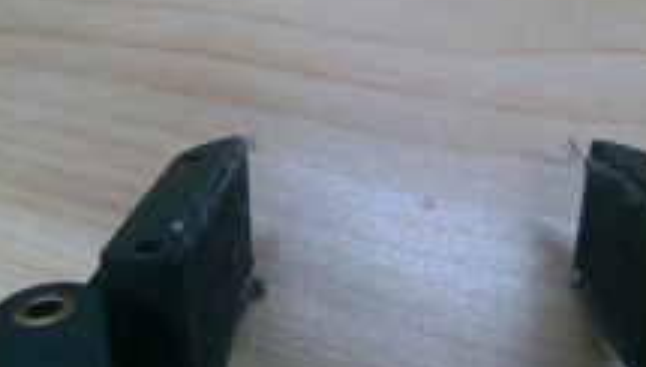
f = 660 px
Q1. depth of pixel <428, 139>
A1. around 120 mm

Q2. Pixel <133, 178>: less than 59 mm from camera? Reply YES or NO.
A2. NO

Q3. Guess how far pixel <566, 97> is from the lens.
A3. around 123 mm

Q4. How long would a straight line from pixel <566, 97> to pixel <268, 314> be?
A4. around 69 mm

Q5. I'd like to know which is nearer the camera: pixel <268, 314> or pixel <64, 10>.
A5. pixel <268, 314>

Q6. Pixel <64, 10> is how far from pixel <416, 227>?
A6. around 86 mm

